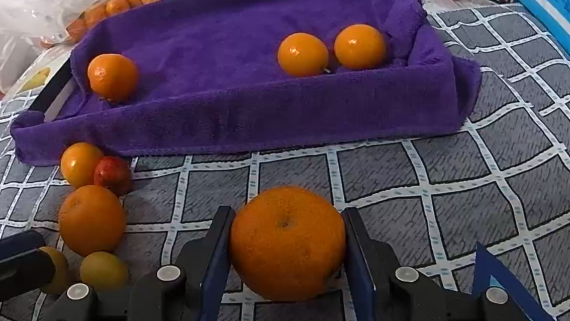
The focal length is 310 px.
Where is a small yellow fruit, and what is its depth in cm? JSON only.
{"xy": [104, 271], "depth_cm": 11.8}
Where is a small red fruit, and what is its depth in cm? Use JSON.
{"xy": [112, 171], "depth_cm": 16.1}
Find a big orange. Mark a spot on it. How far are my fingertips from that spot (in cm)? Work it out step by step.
Where the fingertips would meet: at (290, 222), depth ≈ 12.9 cm
Big orange: at (288, 237), depth ≈ 9.3 cm
Forward = object depth - fingertip depth = 9.3 - 12.9 = -3.6 cm
Right of the fingertips ≈ -0.1 cm
Down from the fingertips ≈ -0.5 cm
Straight-line distance = sqrt(forward^2 + right^2 + down^2) = sqrt((-3.6)^2 + (-0.1)^2 + (-0.5)^2) = 3.6 cm
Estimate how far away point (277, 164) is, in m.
0.166
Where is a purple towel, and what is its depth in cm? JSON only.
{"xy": [188, 78], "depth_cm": 23.7}
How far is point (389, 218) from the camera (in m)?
0.130
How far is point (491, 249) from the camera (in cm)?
10.7
